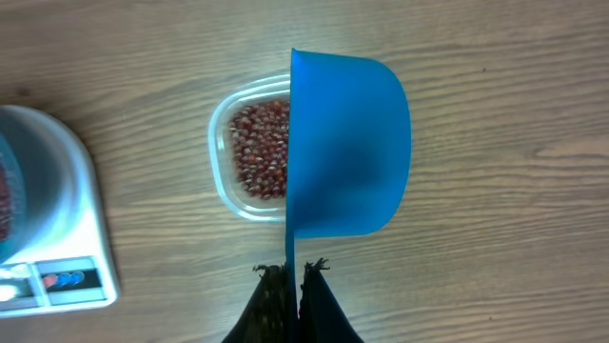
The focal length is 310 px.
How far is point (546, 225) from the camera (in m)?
0.34
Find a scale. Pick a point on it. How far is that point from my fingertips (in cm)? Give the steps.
Where the fingertips would meet: at (301, 283), depth ≈ 9.5 cm
Scale: at (58, 272), depth ≈ 32.4 cm
Ahead = object depth - fingertip depth = 32.4 - 9.5 = 22.9 cm
Right of the fingertips ≈ -25.8 cm
Down from the fingertips ≈ 7.5 cm
Distance = √(ahead² + right² + down²) = √(22.9² + (-25.8)² + 7.5²) = 35.3 cm
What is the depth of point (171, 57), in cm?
31.5
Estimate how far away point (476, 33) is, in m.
0.31
